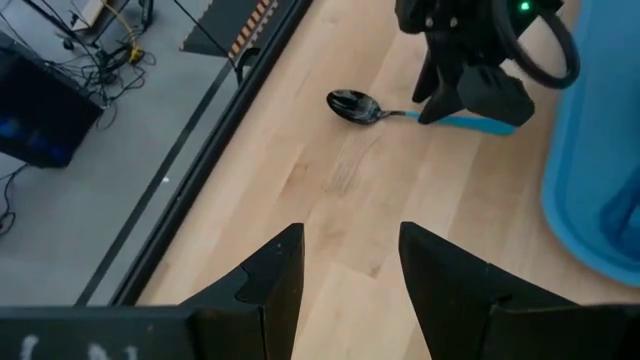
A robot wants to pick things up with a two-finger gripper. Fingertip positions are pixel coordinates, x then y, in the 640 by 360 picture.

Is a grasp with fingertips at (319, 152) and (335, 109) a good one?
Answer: No

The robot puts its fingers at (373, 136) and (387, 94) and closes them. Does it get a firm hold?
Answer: No

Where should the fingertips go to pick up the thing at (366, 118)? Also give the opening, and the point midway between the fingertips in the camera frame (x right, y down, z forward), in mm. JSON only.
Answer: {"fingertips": [[322, 114], [388, 108]], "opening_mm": 81, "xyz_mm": [38, -85, 384]}

